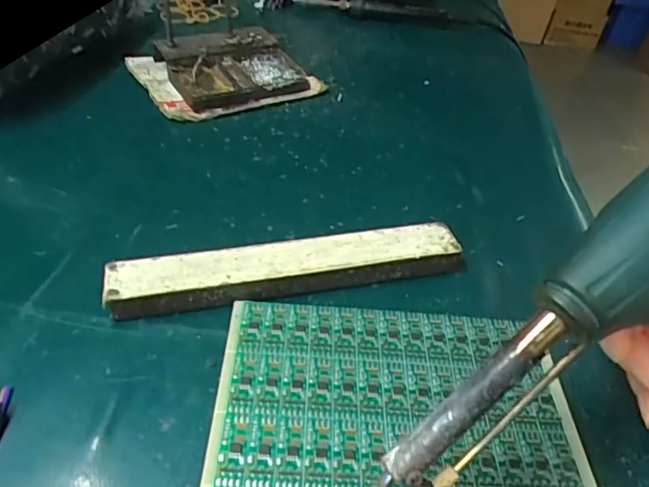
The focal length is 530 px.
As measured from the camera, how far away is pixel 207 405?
0.244 metres

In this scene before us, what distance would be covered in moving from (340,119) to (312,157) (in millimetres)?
68

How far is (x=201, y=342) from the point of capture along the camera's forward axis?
0.269m

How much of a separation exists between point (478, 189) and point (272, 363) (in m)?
0.220

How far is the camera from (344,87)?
19.75 inches

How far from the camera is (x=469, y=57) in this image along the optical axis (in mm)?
563

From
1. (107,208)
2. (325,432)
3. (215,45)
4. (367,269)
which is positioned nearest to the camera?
(325,432)

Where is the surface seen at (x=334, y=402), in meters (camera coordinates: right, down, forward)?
(0.005, 0.074, 0.245)

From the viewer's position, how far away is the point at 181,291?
0.273m

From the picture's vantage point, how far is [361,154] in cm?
41.6

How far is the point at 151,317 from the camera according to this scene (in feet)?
0.908

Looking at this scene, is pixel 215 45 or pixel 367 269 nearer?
pixel 367 269

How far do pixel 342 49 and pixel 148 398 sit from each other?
0.444 meters

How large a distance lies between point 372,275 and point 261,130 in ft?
0.607

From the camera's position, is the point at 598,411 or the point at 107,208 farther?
the point at 107,208

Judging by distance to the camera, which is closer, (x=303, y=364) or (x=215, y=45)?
(x=303, y=364)

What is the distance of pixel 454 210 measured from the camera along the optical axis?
1.231ft

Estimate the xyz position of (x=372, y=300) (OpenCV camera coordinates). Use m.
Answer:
(0.028, 0.032, 0.299)

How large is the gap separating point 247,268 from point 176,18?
16.42 inches

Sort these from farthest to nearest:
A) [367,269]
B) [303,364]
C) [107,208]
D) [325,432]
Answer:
1. [107,208]
2. [367,269]
3. [303,364]
4. [325,432]

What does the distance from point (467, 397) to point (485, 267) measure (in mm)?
158

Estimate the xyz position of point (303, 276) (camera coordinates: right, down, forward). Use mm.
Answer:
(-12, 18, 292)

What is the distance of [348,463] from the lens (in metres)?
0.224
